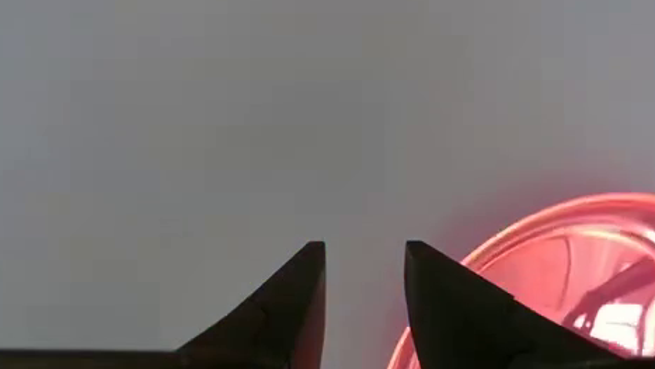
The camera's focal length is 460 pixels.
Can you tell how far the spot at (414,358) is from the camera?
16.8 centimetres
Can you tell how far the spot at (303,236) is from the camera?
15.0 centimetres
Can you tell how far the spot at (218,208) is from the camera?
14.2 centimetres
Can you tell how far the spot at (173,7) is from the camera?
12.2 centimetres
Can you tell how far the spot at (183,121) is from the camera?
13.2 centimetres
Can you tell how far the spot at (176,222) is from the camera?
14.1 centimetres
